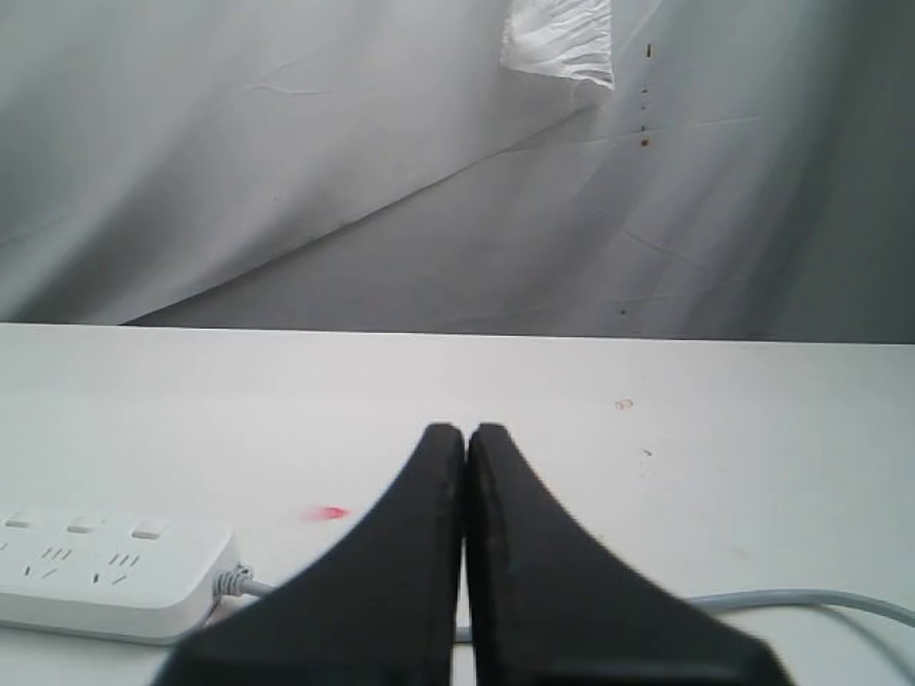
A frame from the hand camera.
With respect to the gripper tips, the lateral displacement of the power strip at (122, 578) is 0.18 m to the left.
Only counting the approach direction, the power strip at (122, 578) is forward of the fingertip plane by 0.21 m.
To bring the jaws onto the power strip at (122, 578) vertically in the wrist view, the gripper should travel 0.19 m down.
